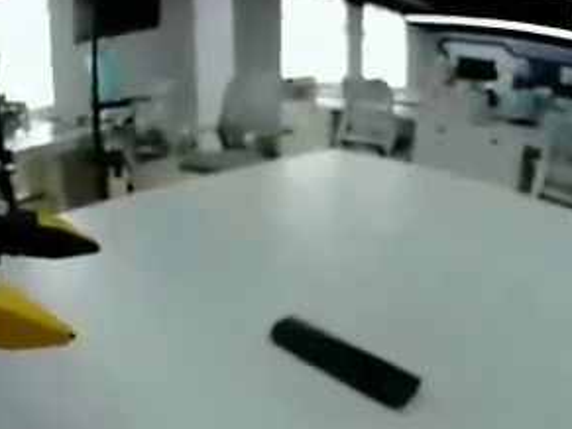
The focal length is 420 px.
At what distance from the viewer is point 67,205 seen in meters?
2.170

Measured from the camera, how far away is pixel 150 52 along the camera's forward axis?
3.417 m

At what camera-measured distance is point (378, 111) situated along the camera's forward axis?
3.005m

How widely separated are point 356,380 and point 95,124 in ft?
6.185

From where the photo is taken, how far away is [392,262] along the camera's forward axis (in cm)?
54.6

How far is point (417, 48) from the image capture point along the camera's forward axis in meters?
4.582

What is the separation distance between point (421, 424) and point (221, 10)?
3.952m

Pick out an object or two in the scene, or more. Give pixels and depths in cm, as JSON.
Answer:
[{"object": "remote control", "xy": [344, 359], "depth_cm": 34.6}]

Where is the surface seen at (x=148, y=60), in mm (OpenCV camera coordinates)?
(-1198, -1413, 3406)

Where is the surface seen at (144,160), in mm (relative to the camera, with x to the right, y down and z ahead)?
(-825, -333, 2341)

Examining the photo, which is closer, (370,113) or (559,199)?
(559,199)

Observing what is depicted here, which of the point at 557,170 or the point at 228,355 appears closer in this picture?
the point at 228,355

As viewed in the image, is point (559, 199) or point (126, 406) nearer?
point (126, 406)

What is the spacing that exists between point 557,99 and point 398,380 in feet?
14.919

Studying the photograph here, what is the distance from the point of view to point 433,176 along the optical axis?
40.91 inches

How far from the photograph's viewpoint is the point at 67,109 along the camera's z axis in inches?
119.31

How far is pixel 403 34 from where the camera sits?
4610 millimetres

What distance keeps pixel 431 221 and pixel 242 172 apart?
0.486 m
